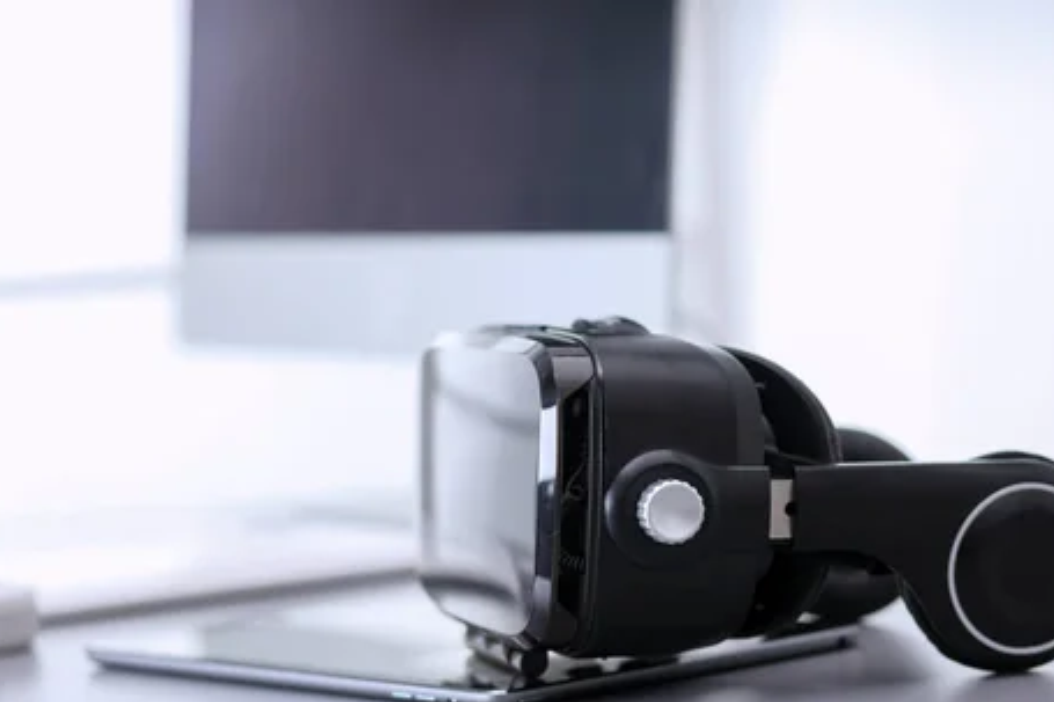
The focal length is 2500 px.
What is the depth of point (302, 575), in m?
1.09
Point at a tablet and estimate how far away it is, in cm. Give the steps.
Location: (408, 654)
Edges: (89, 647), (839, 647)
Size in pixels = 839 - 89 = 750 px
True size ≈ 26.8 cm
Depth = focal length * true size / size in pixels = 2500 * 26.8 / 750 = 89.3 cm
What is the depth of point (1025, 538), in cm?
85.3
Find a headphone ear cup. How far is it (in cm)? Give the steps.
Location: (858, 573)
Edges: (851, 622), (869, 432)
Size in pixels = sqrt((869 - 851)^2 + (622 - 432)^2) = 191 px
True size ≈ 7.1 cm
Depth = focal length * true size / size in pixels = 2500 * 7.1 / 191 = 92.9 cm
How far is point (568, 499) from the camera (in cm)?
81.1
